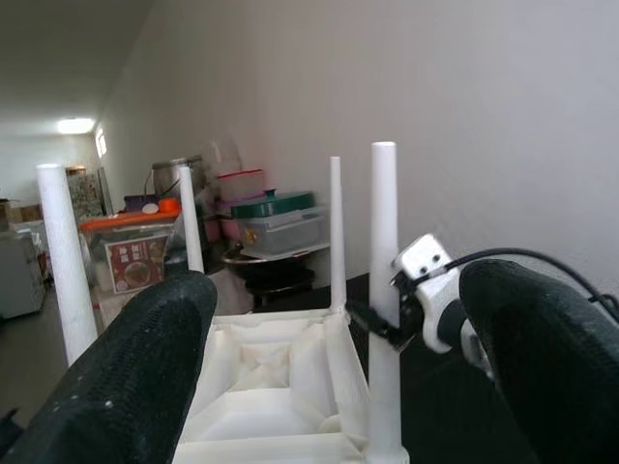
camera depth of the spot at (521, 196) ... 84.2 cm
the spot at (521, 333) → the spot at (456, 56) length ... 97.1 cm
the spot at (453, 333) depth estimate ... 37.9 cm
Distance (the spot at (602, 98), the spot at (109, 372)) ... 89.5 cm
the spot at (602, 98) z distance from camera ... 70.9 cm
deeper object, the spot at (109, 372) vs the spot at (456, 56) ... the spot at (456, 56)
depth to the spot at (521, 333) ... 7.5 cm
